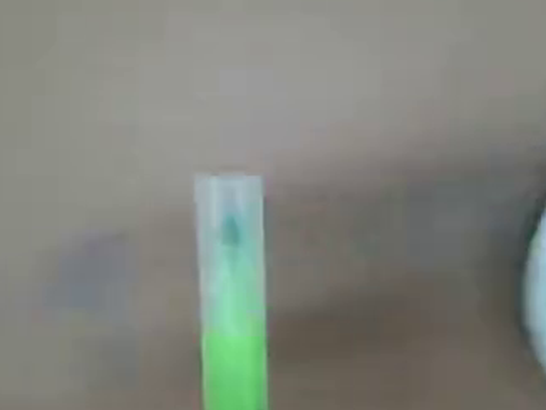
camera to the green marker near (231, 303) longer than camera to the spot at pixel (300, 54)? Nope.
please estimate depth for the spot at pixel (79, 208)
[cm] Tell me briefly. Roughly 36.3 cm from the viewpoint.
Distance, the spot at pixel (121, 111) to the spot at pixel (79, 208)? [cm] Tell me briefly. Roughly 5.9 cm in a straight line.
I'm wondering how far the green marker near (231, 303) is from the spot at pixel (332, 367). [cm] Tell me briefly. Roughly 25.1 cm.
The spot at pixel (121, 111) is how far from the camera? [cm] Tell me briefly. I'd estimate 35.8 cm.
